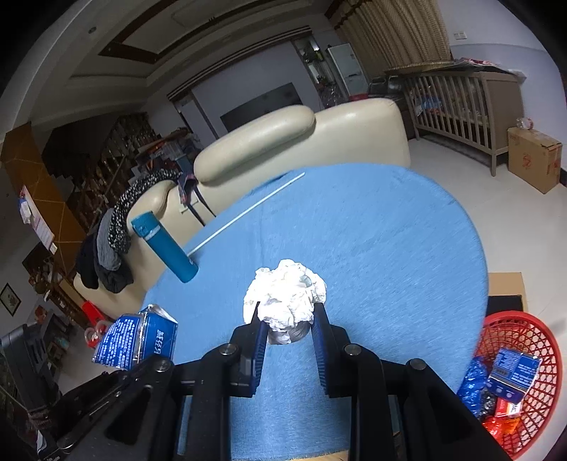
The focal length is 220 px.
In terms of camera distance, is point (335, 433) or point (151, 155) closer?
point (335, 433)

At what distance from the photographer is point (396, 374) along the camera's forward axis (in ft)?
0.223

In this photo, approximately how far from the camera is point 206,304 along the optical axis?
44.6 cm

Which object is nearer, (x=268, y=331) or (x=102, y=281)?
(x=268, y=331)

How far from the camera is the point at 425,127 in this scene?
68.71 inches

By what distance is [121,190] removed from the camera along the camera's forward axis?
102.38 inches

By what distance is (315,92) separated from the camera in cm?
363.8

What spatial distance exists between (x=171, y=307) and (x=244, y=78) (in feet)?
15.209

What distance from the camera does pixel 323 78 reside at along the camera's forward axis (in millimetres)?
3465

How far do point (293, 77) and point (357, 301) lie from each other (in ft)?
15.592

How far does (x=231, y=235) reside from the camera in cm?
64.1

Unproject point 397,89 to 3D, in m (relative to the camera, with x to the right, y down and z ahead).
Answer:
(1.581, -2.294, 2.194)

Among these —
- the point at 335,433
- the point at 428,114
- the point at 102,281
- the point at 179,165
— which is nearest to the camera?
the point at 335,433

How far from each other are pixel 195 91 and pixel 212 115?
2.343 ft

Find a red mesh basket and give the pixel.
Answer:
(525, 358)

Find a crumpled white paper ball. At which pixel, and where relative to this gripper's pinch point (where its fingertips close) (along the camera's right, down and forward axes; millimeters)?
[287, 294], offset (-1, -11, -9)

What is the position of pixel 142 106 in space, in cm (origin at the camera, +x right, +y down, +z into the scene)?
(-322.9, -319.1, 327.6)

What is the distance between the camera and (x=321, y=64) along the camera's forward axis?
3238 millimetres

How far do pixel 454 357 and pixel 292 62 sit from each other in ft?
16.282
